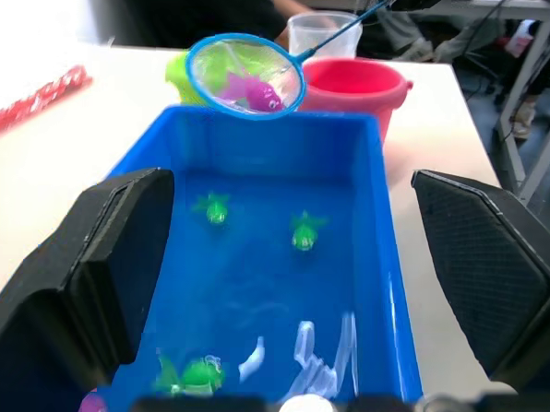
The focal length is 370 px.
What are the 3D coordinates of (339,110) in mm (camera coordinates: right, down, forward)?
(55, -82, 310)

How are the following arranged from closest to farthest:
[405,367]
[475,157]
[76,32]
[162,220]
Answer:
[162,220], [405,367], [475,157], [76,32]

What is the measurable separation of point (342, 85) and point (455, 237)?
1.170 ft

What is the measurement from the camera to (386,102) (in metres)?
0.319

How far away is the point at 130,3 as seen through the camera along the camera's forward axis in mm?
992

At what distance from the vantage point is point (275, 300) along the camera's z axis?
0.801 feet

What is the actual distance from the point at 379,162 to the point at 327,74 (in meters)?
0.178

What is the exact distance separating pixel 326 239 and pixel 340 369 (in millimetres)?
104

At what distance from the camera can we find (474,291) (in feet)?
0.237

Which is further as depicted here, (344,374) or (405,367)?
(344,374)

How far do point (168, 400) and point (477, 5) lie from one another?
1226 mm

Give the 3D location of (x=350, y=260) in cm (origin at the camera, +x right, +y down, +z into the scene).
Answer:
(5.6, 4.0, 26.9)

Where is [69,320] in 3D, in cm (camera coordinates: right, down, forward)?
(-3.3, 1.8, 5.7)

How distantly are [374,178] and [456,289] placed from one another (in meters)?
0.172

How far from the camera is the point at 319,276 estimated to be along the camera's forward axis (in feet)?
0.850

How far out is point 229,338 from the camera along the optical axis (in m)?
0.224

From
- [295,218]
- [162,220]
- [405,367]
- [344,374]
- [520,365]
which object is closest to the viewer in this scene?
[520,365]

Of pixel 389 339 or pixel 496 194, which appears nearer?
pixel 496 194

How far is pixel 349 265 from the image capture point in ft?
0.869

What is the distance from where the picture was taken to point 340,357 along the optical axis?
21.2 cm

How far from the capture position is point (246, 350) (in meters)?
0.218

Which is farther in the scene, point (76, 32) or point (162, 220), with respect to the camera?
point (76, 32)

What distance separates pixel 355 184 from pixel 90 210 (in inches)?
11.04
